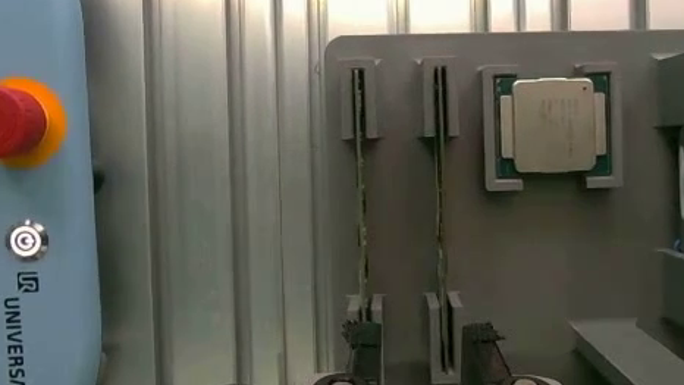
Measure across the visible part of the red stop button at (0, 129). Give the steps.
Real size ≈ 2.8 cm
Endpoints: (0, 85), (0, 157)
Apparent size = 157 − 85 = 72 px
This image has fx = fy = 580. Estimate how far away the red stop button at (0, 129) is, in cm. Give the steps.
Distance = focal length × real size ÷ apparent size = 580 × 2.8 ÷ 72 = 22.6 cm
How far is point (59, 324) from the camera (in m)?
0.244
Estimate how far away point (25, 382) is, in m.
0.244
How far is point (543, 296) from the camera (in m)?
0.280
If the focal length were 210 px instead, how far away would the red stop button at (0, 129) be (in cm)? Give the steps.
Distance = focal length × real size ÷ apparent size = 210 × 2.8 ÷ 72 = 8.2 cm
